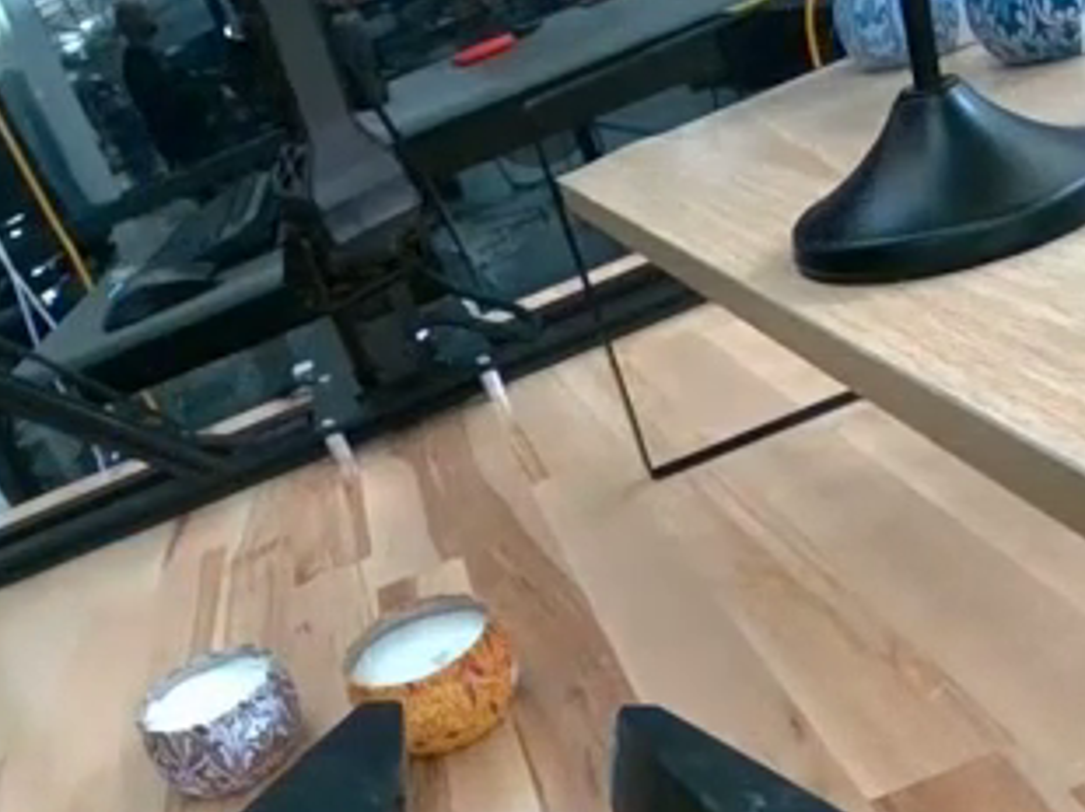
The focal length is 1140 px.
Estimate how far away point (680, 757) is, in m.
0.090
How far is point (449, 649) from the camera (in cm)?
40.6
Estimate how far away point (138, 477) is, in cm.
82.4
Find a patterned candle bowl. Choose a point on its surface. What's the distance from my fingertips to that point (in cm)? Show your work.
Where the fingertips would meet: at (533, 748), depth ~ 10.9 cm
Patterned candle bowl: at (225, 726), depth ~ 42.8 cm
Ahead = object depth - fingertip depth = 42.8 - 10.9 = 31.9 cm
Right of the fingertips ~ -8.5 cm
Down from the fingertips ~ 4.6 cm
Total distance = sqrt(ahead**2 + right**2 + down**2) = sqrt(31.9**2 + (-8.5)**2 + 4.6**2) = 33.3 cm
